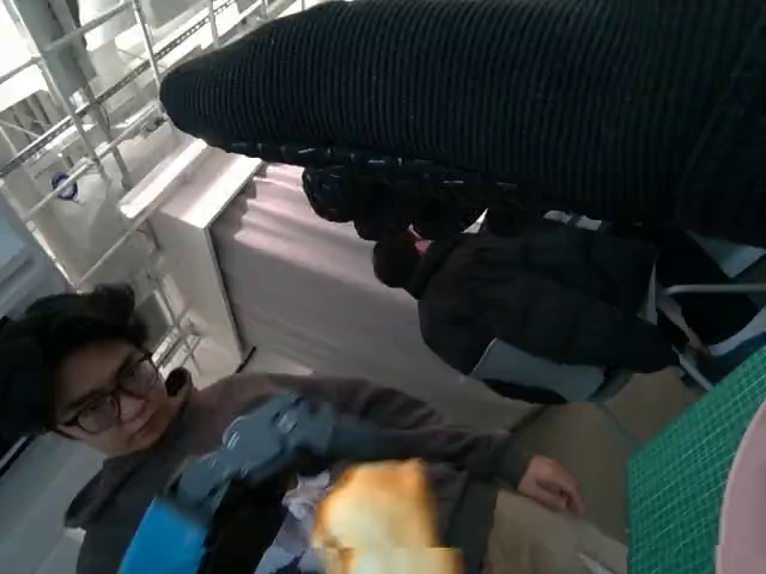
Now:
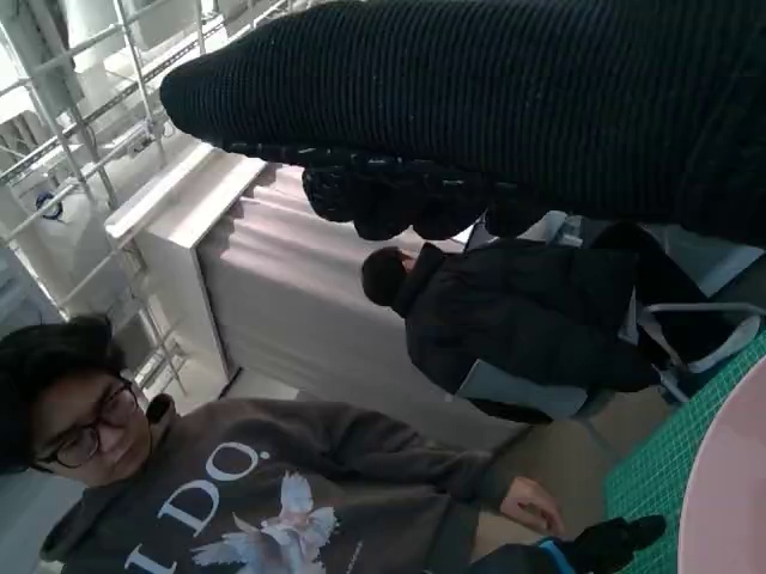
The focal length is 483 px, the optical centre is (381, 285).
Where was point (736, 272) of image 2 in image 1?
[761, 252]
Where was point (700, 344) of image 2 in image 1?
[722, 326]
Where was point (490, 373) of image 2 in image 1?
[506, 352]
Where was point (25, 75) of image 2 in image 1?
[37, 53]
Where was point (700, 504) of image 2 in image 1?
[745, 489]
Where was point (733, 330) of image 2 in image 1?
[756, 312]
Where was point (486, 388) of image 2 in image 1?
[502, 367]
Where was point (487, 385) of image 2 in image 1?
[503, 365]
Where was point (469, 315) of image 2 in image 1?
[485, 295]
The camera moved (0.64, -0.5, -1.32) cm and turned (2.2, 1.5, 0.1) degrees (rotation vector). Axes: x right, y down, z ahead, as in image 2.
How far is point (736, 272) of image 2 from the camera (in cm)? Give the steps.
In image 1: (761, 252)
Lens distortion: small
With the camera's turn undone = (761, 252) rotated by (-2.2, -1.5, -0.1) degrees = (740, 270)
Disparity in x = 740 - 736 = 4 px, too small to triangulate
Estimated depth ≈ 183.9 cm
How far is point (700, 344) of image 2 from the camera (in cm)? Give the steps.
In image 1: (722, 326)
Lens distortion: small
With the camera's turn undone = (722, 326) rotated by (-2.2, -1.5, -0.1) degrees = (705, 343)
Disparity in x = 705 - 700 = 5 px, too small to triangulate
Estimated depth ≈ 157.8 cm
